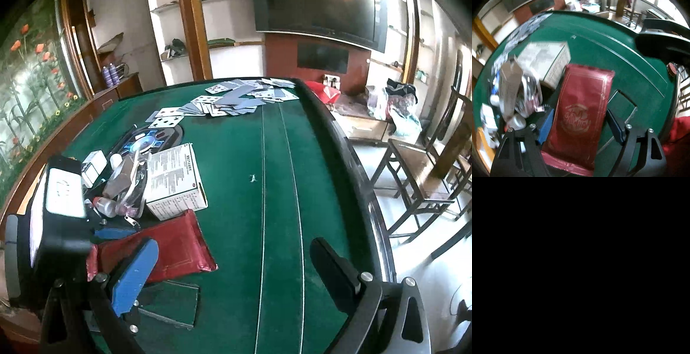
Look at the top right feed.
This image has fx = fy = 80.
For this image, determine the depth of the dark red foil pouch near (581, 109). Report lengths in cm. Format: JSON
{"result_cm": 10.7}
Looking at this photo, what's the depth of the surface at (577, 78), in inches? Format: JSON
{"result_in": 4.7}
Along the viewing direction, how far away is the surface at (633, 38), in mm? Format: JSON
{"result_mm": 183}
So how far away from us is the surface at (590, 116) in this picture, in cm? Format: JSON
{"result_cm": 10.3}
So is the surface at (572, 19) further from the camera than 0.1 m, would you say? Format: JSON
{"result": true}
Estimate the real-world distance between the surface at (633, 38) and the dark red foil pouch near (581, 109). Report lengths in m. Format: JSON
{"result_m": 0.248}
